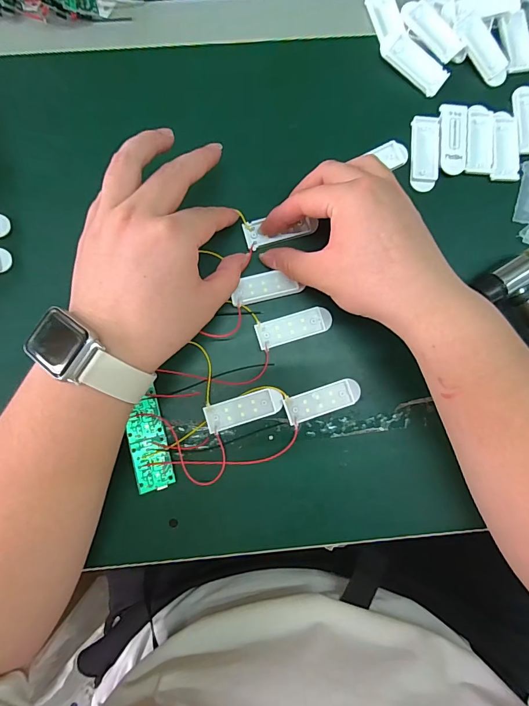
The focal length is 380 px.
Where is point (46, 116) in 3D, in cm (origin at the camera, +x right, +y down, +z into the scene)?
(-17.0, -18.4, 29.5)

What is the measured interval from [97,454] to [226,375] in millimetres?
102

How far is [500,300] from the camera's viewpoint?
0.28m

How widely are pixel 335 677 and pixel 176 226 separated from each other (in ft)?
1.02

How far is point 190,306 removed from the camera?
231 mm

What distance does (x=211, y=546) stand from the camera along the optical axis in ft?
0.93

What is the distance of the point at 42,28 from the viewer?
30.4cm

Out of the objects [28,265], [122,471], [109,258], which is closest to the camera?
[109,258]

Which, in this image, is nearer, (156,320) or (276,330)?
(156,320)

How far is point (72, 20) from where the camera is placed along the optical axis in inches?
11.89

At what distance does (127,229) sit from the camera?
0.21 metres

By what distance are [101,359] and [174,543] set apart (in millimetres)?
158

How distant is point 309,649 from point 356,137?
1.273 ft

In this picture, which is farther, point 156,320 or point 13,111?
point 13,111

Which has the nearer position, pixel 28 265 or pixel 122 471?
pixel 122 471

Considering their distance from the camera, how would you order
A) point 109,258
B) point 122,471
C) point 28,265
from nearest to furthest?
1. point 109,258
2. point 122,471
3. point 28,265

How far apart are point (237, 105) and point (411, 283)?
0.21 metres

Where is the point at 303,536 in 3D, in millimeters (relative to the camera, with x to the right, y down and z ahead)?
(28, 135, 278)

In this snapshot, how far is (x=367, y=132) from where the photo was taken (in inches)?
11.75

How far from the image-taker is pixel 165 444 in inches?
10.83

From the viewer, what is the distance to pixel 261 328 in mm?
285

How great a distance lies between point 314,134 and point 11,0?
248mm

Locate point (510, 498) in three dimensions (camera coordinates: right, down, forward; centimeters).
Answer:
(14.9, 8.8, 23.0)
